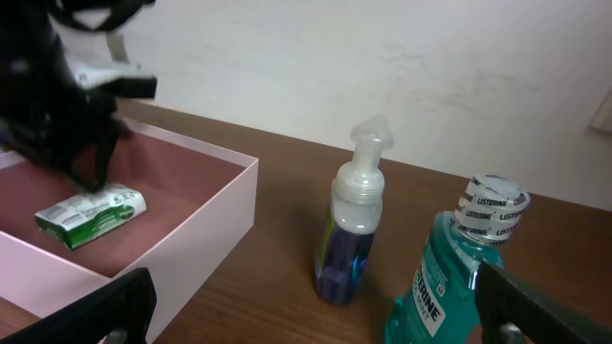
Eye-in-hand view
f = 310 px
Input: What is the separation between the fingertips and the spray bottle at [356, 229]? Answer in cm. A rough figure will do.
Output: 16
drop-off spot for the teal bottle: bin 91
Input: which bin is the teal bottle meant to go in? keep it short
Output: bin 91
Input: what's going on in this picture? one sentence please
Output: two bottles stand on a brown surface next to an open box with a green and white item inside, with dark gripper parts showing around the edges.
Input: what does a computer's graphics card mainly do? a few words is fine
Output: renders images for the display
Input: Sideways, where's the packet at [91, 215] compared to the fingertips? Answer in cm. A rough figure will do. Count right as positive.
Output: -22
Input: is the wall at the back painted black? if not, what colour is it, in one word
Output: white
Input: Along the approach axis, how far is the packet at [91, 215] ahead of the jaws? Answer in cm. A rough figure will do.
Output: 19
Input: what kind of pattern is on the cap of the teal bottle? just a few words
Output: dark and light stripes
